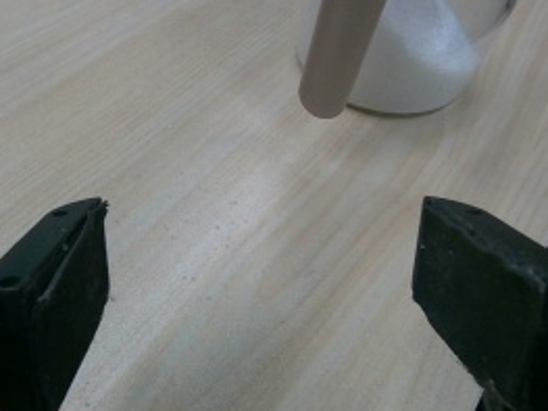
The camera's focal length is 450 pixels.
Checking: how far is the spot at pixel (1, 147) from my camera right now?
Roughly 0.159 m from the viewpoint.

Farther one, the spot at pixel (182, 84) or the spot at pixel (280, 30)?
The spot at pixel (280, 30) is the farther one.

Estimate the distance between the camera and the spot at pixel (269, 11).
Roughly 0.228 m from the viewpoint.

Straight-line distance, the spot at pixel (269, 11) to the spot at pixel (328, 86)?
About 0.102 m.

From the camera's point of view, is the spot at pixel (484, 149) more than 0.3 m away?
nope

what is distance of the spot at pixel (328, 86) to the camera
0.148 m.

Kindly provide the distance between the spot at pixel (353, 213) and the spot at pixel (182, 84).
0.090 m or so.

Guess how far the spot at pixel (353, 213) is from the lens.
I'd estimate 0.166 m.

